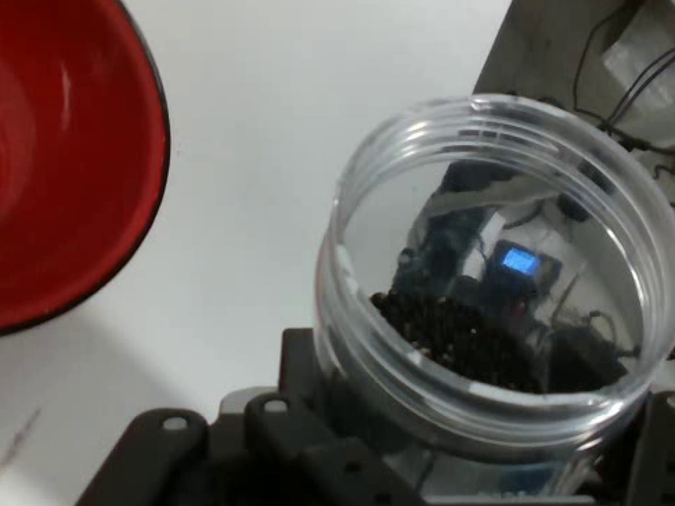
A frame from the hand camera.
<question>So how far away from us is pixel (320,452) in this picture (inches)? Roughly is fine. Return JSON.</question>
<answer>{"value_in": 5}</answer>
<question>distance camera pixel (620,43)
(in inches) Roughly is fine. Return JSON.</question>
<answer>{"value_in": 60}</answer>
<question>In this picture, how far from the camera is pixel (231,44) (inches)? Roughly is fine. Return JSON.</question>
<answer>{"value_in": 16}</answer>
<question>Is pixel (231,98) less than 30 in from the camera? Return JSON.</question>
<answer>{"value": true}</answer>
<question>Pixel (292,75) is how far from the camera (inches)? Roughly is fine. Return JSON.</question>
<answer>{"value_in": 17}</answer>
